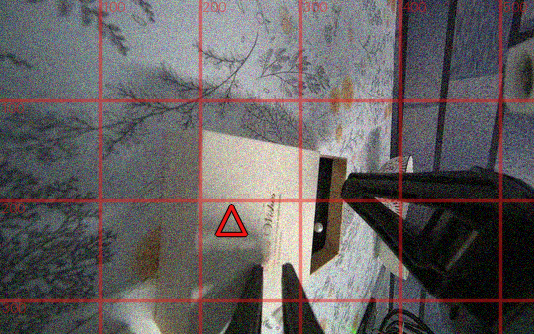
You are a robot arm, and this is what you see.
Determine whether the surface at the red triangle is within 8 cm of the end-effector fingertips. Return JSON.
{"estimate": true}
